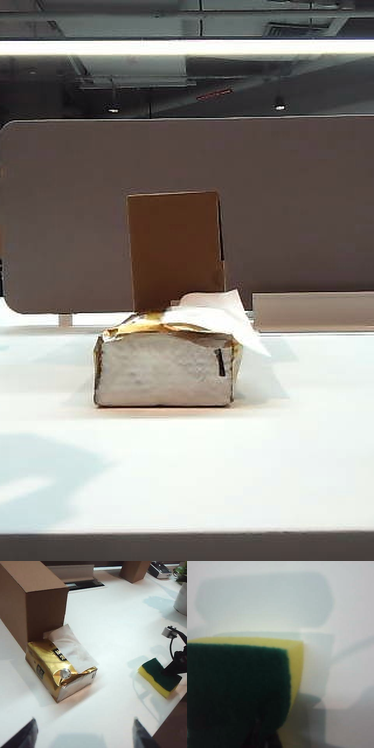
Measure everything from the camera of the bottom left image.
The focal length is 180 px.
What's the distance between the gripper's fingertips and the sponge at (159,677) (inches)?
16.6 in
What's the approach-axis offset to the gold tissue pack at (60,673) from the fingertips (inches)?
8.8 in
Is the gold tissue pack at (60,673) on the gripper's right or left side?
left
